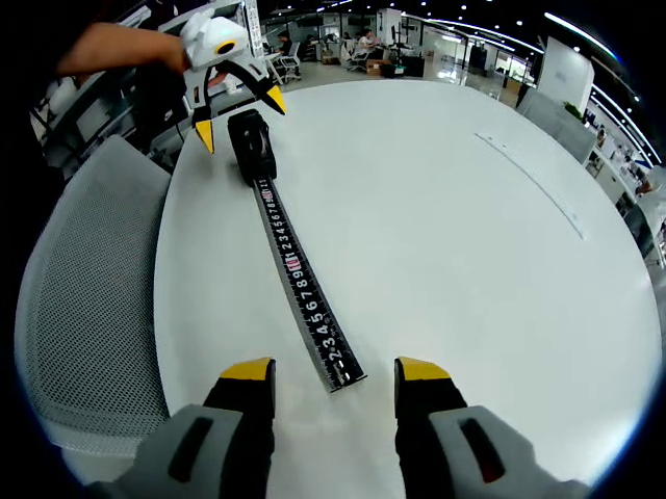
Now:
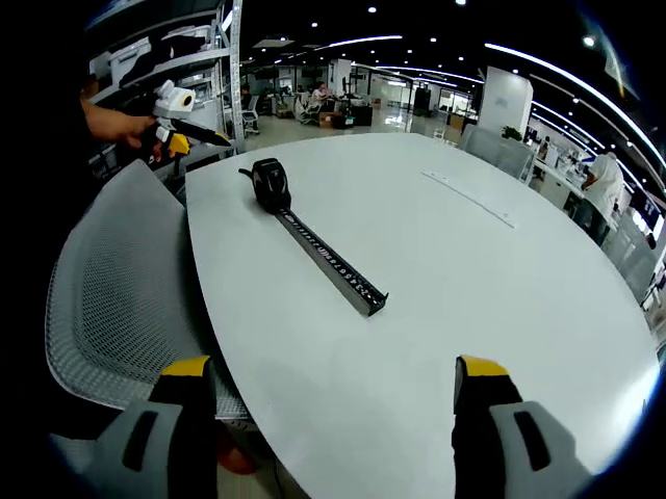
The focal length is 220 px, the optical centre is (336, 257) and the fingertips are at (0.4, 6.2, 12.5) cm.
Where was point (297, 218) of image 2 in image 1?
[277, 194]
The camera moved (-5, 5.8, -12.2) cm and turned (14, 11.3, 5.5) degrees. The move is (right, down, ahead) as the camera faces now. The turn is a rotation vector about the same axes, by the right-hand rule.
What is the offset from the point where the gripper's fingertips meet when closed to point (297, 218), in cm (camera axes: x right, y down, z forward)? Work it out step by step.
Same point in image 1: (277, 194)
Lens distortion: small
With the camera's turn undone = (277, 194) rotated by (-14, -11.3, -5.5) degrees = (227, 255)
Parallax in x = 227 - 297 = -70 px
Pixels from centre = 227 - 336 = -109 px
Depth = (focal length × move right - pixels from centre × move ahead) / parallax = (220 × (-5) - (-109) × (-12.2)) / (-70) = (-1100 - 1329.8) / (-70) = -2429.8 / (-70) = 34.7 cm
Right of the camera ≈ -6.4 cm
Down from the camera ≈ -6.2 cm
Offset = (right, down, depth) - fingertips = (-6.4, -6.2, 34.7) - (0.4, 6.2, 12.5) = (-6.8, -12.4, 22.2) cm
Would closing now pinch that exact spot? no
